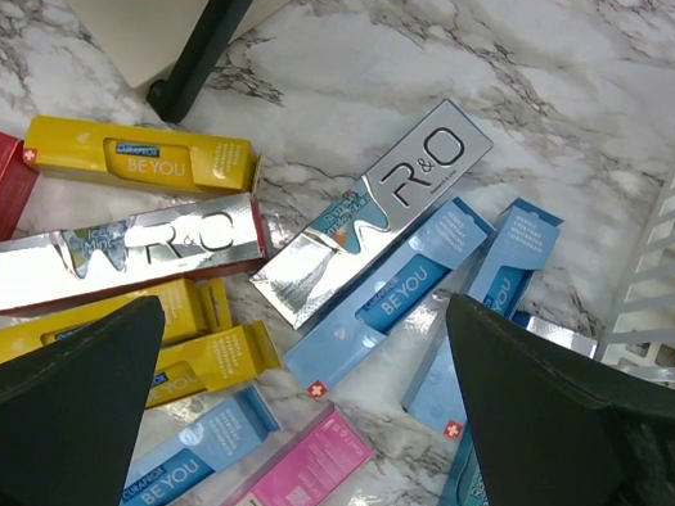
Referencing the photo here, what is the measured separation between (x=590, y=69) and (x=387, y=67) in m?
0.161

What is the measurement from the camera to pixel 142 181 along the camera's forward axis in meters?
0.362

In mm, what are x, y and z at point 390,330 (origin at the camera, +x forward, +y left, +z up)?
(348, -36, -53)

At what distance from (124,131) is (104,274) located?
10.2cm

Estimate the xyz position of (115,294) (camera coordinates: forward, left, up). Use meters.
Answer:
(0.342, 0.153, -0.029)

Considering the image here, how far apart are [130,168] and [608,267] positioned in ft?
1.171

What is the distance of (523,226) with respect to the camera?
346mm

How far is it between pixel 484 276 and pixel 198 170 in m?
0.208

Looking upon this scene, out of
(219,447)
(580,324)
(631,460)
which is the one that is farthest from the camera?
(580,324)

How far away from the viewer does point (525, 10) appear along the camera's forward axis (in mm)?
403

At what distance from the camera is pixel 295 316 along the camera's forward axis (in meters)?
0.328

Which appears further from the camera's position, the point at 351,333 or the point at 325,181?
the point at 325,181

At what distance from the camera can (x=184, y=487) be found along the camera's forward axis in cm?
33.4

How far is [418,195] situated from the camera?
34.0 centimetres

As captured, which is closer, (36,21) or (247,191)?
(247,191)

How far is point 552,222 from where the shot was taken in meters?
0.351

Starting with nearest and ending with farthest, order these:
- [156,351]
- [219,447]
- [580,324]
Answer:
[156,351], [219,447], [580,324]

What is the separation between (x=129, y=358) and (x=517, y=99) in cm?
36.2

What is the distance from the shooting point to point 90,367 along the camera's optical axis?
4.01 inches

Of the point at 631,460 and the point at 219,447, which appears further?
the point at 219,447

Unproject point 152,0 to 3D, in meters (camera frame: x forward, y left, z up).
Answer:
(0.368, 0.139, 0.190)

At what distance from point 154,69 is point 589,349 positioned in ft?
1.169

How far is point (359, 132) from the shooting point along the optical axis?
15.23 inches
